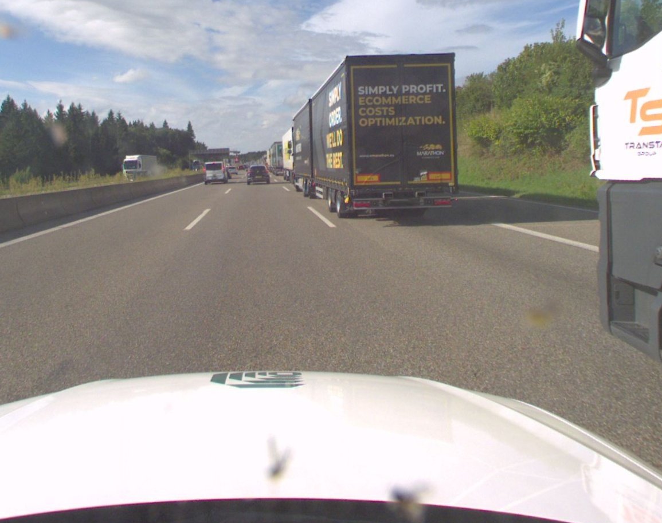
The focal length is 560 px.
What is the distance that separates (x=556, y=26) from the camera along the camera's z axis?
5612mm

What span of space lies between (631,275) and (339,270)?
177 inches

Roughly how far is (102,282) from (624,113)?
6.22m

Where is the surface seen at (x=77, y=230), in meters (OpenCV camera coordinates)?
(-6.40, -0.71, 13.32)

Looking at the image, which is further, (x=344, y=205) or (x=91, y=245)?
(x=344, y=205)

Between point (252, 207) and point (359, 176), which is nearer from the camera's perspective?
point (359, 176)

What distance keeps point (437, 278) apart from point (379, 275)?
74 cm

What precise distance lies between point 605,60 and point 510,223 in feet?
32.4

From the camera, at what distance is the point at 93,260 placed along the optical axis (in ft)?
29.5

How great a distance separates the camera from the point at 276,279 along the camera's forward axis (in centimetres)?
751

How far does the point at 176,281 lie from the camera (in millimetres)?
7359

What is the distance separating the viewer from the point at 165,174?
140 ft

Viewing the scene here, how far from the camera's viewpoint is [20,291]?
264 inches

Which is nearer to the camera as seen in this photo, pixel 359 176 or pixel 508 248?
pixel 508 248

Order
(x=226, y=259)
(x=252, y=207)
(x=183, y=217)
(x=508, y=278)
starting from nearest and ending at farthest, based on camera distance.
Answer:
(x=508, y=278)
(x=226, y=259)
(x=183, y=217)
(x=252, y=207)

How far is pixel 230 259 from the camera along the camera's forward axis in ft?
30.1

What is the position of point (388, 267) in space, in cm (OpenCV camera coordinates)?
(77, 5, 846)

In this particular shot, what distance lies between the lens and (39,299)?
6367 millimetres

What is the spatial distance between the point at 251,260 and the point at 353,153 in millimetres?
5166

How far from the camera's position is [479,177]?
35.0 meters

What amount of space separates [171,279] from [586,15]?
18.7 feet

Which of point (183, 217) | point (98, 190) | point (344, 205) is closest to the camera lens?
point (344, 205)

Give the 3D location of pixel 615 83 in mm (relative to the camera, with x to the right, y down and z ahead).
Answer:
(1939, -1233, 4032)
